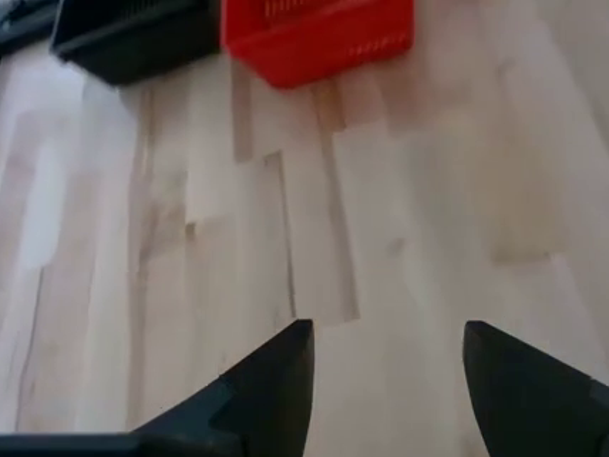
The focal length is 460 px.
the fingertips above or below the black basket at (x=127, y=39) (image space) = below
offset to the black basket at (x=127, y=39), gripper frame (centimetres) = left by 21.3, then up by 10.2, then forward by 36.3
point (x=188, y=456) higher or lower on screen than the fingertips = lower
